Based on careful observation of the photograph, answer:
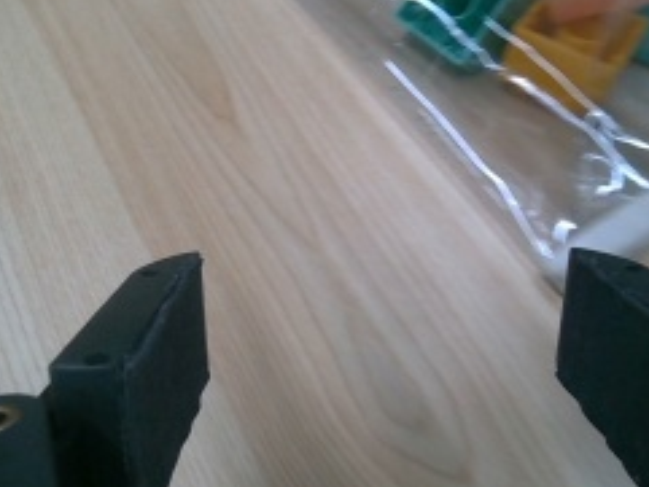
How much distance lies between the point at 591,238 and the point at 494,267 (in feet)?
0.081

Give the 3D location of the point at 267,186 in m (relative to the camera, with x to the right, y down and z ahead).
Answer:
(-0.016, -0.016, 0.166)

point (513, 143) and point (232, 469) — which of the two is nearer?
point (232, 469)

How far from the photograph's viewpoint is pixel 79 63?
19.4cm

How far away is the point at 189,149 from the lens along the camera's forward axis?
174 millimetres

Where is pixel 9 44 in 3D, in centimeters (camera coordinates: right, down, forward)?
(-10.6, -6.7, 19.9)

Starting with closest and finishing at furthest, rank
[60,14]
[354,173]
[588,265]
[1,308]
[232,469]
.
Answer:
[588,265], [232,469], [1,308], [354,173], [60,14]

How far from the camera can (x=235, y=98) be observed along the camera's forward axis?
18.6 cm

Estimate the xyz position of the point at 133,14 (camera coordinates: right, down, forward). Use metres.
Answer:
(-0.068, -0.081, 0.209)

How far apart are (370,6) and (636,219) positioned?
12.3 cm

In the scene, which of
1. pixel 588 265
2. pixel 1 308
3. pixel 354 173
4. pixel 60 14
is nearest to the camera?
pixel 588 265

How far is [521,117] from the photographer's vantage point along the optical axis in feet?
0.601

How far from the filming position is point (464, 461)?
126 millimetres

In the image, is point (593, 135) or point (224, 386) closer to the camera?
point (224, 386)

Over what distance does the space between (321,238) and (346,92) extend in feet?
0.186

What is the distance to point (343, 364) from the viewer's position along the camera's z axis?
0.138m

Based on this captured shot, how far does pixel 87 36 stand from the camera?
202mm

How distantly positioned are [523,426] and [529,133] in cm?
9.2

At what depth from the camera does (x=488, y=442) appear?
128 mm

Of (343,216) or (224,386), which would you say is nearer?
(224,386)

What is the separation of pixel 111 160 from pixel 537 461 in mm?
137

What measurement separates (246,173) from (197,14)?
77 millimetres

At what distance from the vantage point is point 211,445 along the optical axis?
0.417 feet
